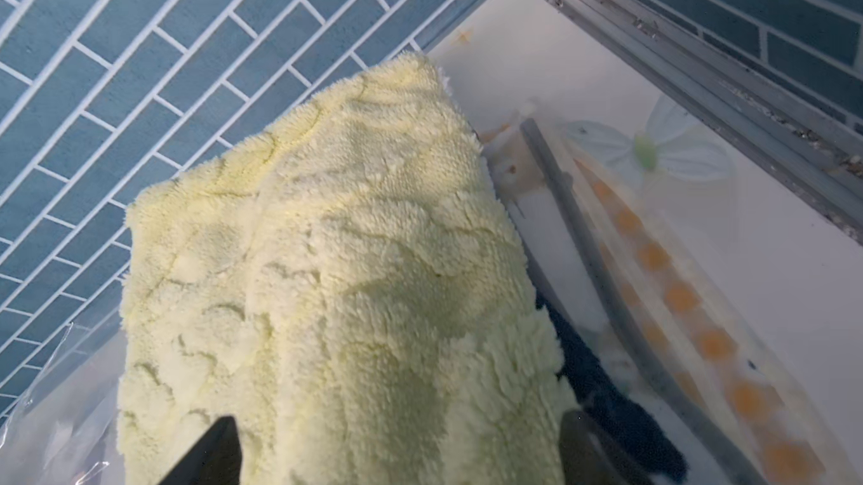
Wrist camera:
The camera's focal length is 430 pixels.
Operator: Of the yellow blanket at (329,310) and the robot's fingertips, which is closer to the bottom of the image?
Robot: the robot's fingertips
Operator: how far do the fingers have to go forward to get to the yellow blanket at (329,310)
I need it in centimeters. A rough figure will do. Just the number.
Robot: 7
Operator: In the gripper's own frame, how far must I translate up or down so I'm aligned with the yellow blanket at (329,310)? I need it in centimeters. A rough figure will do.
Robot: down 3
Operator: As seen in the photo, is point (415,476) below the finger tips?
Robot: yes
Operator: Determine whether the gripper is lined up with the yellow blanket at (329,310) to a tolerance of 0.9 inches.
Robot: no
